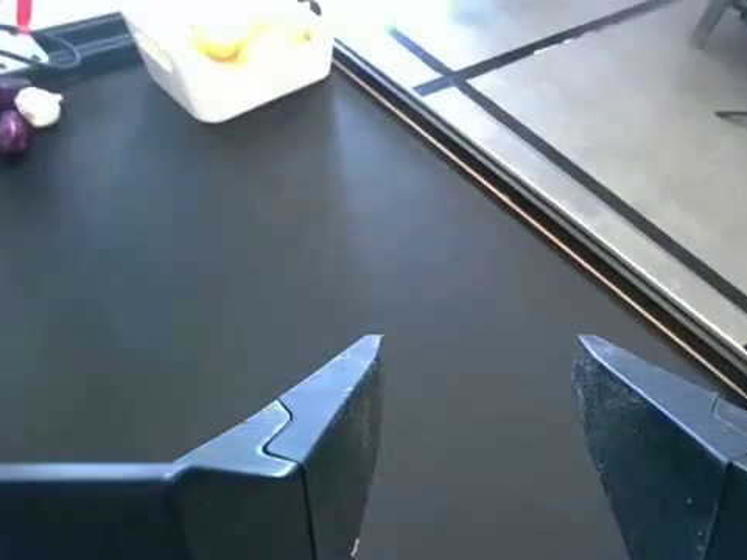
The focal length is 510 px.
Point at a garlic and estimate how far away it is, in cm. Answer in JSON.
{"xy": [36, 101], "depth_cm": 49.8}
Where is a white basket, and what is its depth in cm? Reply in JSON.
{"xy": [220, 91], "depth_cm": 53.5}
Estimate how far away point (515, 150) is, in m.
1.98
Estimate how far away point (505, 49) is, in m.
2.42
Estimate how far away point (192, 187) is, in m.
0.49
